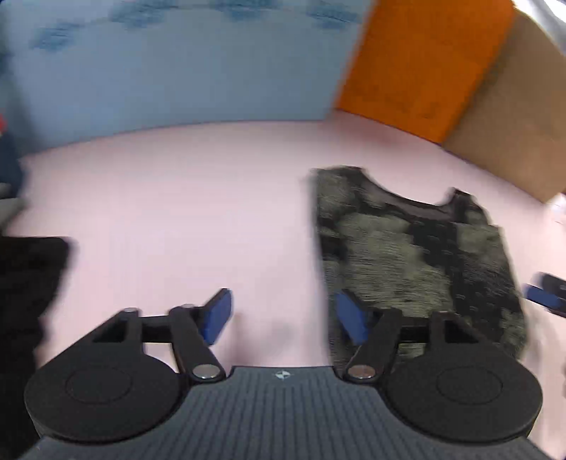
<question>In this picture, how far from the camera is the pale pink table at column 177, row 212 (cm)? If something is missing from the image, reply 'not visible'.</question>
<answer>Approximately 21.6 centimetres</answer>
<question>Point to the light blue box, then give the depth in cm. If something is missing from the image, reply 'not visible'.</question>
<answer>column 170, row 71, 19.8 centimetres</answer>
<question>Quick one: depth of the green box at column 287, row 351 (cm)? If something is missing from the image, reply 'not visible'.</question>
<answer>not visible</answer>
